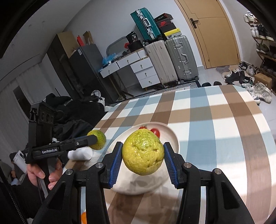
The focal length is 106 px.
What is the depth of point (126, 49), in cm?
185.5
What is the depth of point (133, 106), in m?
0.535
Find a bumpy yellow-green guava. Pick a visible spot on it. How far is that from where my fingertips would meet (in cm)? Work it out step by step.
Where the fingertips would meet: at (143, 148), depth: about 12.9 cm
Bumpy yellow-green guava: at (143, 152), depth: about 9.8 cm
Ahead = object depth - fingertip depth = 9.8 - 12.9 = -3.1 cm
Right of the fingertips: about -0.1 cm
Down from the fingertips: about -0.4 cm
Distance = sqrt(ahead^2 + right^2 + down^2) = sqrt((-3.1)^2 + (-0.1)^2 + (-0.4)^2) = 3.1 cm
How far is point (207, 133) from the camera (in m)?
0.223
